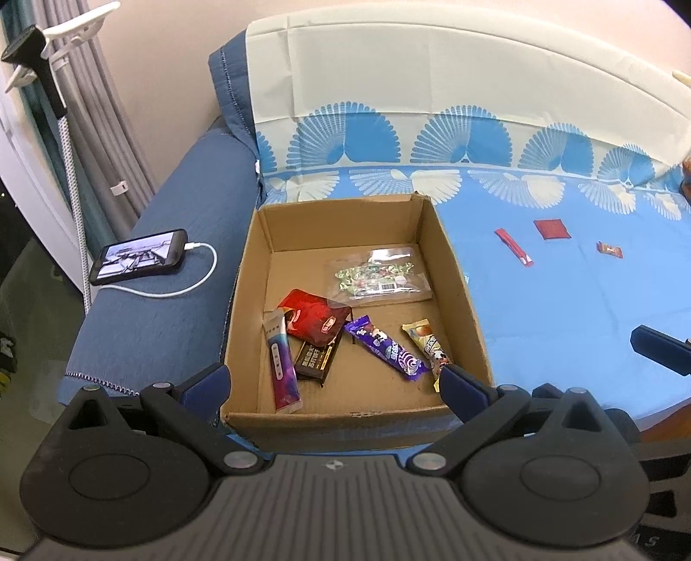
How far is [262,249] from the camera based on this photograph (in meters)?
0.511

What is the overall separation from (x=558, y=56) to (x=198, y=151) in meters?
0.903

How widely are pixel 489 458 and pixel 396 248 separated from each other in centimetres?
50.1

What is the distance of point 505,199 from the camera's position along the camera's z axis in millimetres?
651

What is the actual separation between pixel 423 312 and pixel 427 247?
109 millimetres

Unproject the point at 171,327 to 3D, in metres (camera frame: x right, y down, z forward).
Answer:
(-0.202, 0.048, 0.352)

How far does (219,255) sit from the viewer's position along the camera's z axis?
45.4cm

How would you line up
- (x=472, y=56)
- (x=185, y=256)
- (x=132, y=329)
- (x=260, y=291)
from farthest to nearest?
(x=472, y=56) → (x=260, y=291) → (x=185, y=256) → (x=132, y=329)

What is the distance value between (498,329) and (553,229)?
311 millimetres

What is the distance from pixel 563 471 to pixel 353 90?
73.4 centimetres

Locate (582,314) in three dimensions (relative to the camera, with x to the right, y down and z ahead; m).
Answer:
(0.438, 0.047, 0.449)

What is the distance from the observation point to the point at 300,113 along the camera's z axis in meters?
0.641

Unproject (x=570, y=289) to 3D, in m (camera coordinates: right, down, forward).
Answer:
(0.435, 0.002, 0.484)

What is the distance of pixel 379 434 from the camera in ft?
1.049

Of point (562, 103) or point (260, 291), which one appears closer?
point (260, 291)

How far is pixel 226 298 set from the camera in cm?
45.1

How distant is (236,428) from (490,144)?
79.2 centimetres

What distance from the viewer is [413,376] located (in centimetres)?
38.8

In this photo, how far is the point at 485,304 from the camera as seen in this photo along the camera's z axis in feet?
1.619

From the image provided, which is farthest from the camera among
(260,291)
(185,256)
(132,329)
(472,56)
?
(472,56)

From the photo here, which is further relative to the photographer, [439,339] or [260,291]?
[260,291]

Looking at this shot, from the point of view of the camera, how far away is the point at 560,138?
62.9cm
